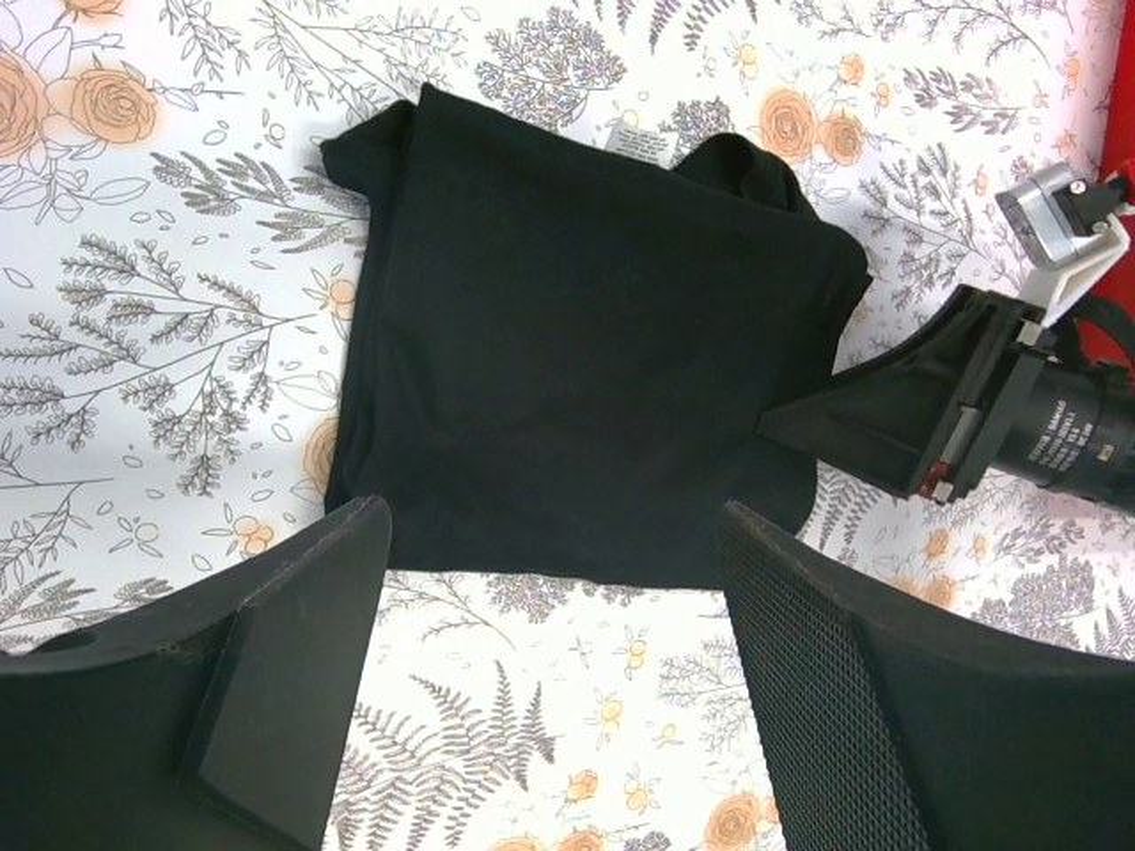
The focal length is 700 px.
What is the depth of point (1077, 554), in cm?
53.4
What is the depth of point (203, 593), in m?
0.093
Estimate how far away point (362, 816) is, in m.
0.328
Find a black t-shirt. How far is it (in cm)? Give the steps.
Position in the image: (586, 337)
Edge pixels: (569, 577), (600, 151)
Span in the image = √((600 − 569)² + (577 − 151)²) = 427 px
Actual span ≈ 20.5 cm
Distance from the camera = focal length × actual span ÷ span in the image = 700 × 20.5 ÷ 427 = 33.6 cm
